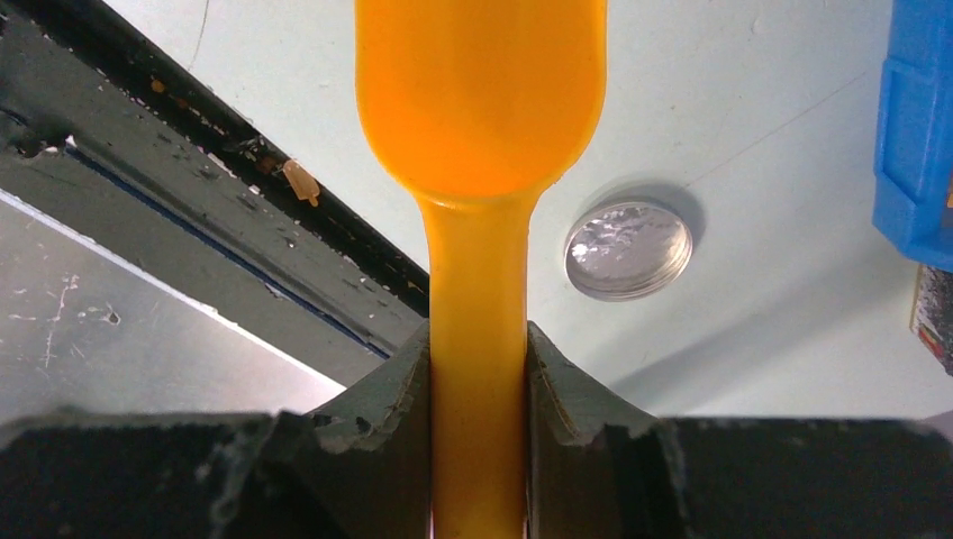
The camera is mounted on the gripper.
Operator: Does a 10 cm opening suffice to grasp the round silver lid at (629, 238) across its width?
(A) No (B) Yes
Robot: B
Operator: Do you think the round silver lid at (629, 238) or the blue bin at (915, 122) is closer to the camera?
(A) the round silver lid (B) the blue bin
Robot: B
